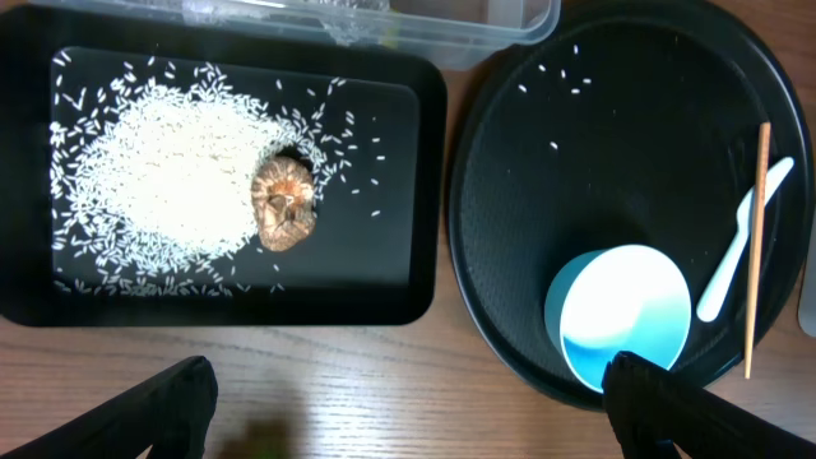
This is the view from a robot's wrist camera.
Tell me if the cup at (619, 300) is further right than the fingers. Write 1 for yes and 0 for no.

1

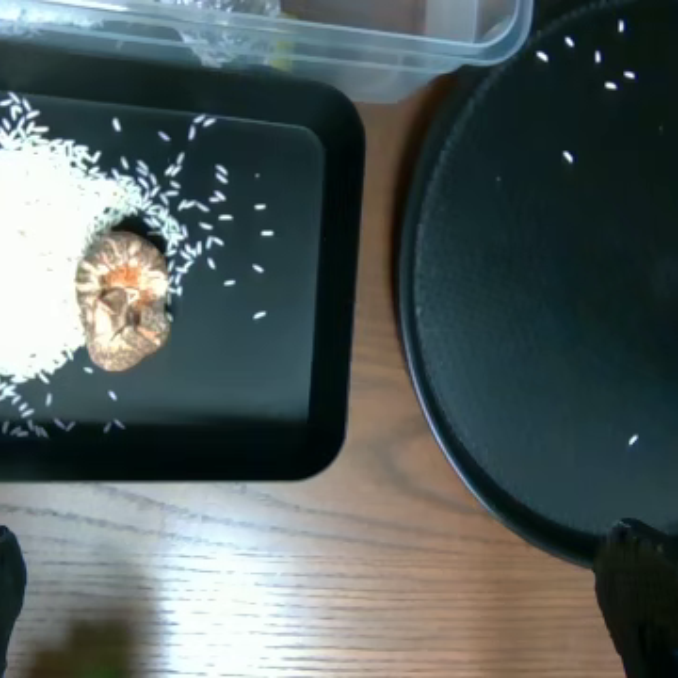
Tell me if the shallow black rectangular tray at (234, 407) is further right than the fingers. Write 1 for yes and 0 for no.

0

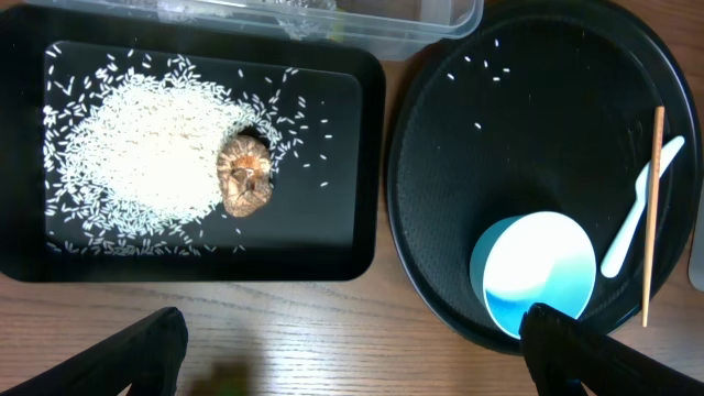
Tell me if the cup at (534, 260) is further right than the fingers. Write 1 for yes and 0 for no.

1

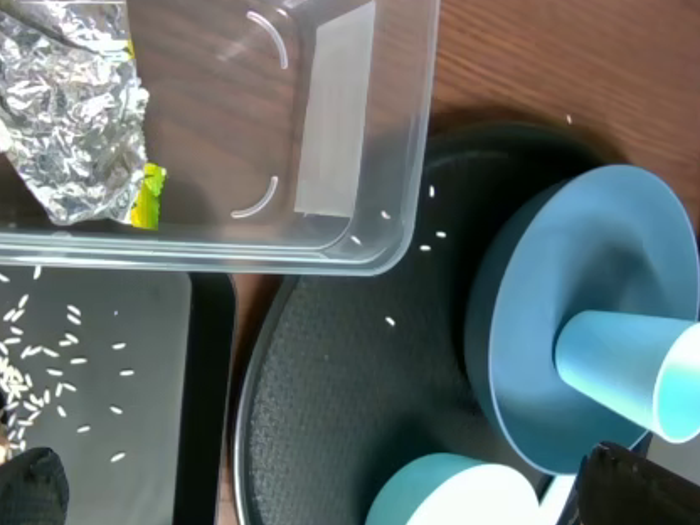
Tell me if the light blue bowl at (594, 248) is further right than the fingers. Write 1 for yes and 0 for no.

1

